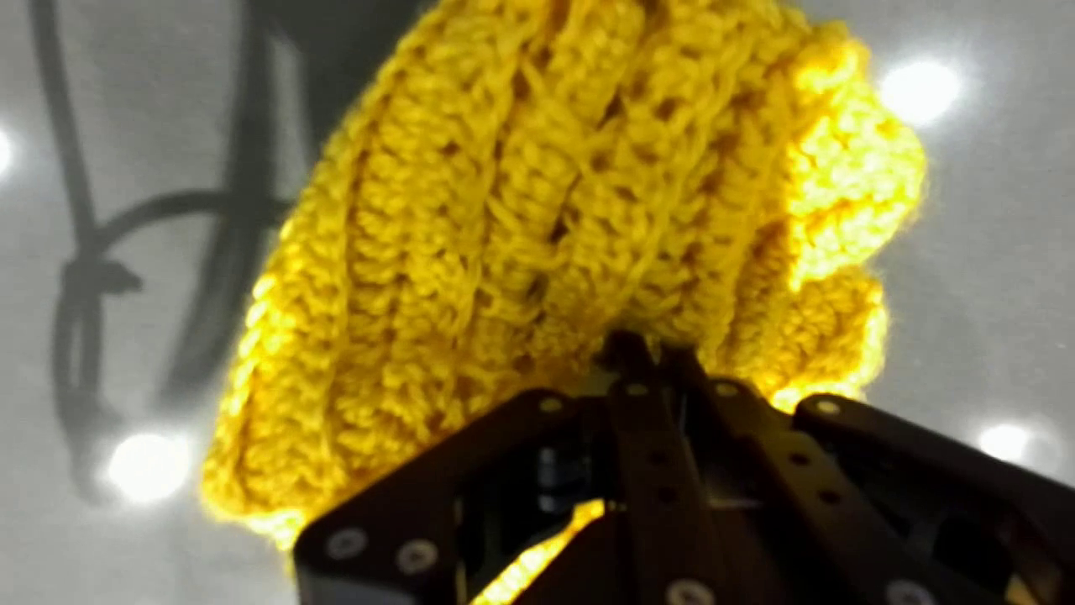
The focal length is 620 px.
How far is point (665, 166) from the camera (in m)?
0.130
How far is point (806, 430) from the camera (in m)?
0.119
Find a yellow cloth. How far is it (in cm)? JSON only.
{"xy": [632, 165], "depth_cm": 13.0}
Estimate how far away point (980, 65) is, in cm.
16.8
